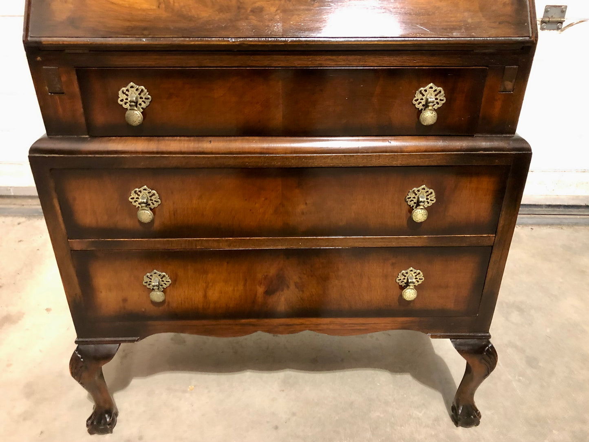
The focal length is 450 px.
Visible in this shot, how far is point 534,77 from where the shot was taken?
2.01 meters

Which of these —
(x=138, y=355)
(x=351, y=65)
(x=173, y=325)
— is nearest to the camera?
(x=351, y=65)

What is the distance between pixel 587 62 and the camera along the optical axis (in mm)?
1980

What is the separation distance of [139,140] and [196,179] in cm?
15

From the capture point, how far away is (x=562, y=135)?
2.14 meters

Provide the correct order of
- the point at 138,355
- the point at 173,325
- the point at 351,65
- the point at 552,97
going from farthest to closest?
the point at 552,97 → the point at 138,355 → the point at 173,325 → the point at 351,65

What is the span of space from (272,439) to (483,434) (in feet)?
2.03

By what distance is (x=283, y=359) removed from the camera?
1.57m

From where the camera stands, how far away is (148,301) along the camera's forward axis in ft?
3.81

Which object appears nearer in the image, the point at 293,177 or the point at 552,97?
the point at 293,177

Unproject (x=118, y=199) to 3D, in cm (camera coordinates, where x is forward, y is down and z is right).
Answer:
(103, -5, -40)

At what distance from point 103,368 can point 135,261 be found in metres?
0.64

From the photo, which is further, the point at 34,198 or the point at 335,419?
the point at 34,198

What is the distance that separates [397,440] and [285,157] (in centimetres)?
90

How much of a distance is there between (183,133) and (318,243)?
41 cm

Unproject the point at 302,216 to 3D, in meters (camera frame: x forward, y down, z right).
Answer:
(1.07, -0.01, 0.02)

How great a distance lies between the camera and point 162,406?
1.41 m

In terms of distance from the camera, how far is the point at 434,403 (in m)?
1.41

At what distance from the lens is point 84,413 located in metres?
1.38

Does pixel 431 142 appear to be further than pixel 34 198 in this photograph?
No

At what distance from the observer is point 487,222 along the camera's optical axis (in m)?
1.08

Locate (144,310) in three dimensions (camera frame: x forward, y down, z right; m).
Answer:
(1.17, 0.23, -0.39)

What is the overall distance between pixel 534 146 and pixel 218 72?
1.80 metres
